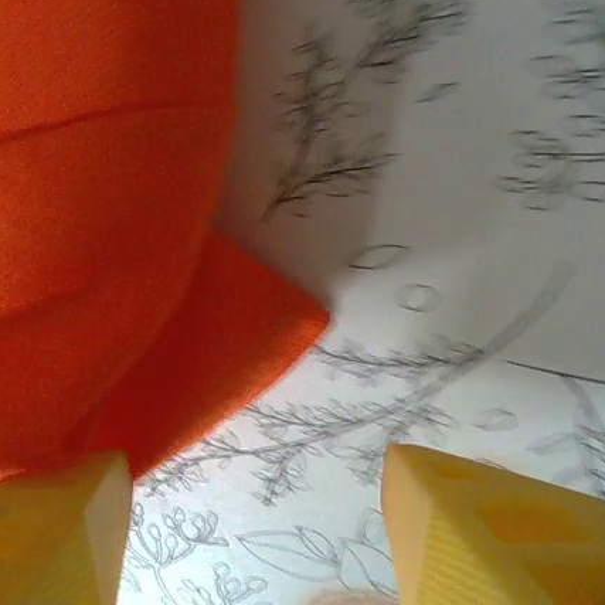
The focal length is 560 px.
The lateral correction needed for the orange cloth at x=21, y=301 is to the left.
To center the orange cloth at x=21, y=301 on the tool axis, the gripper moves 1.7 inches to the left and 0.9 inches up.
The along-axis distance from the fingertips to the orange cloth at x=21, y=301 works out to 0.7 inches.
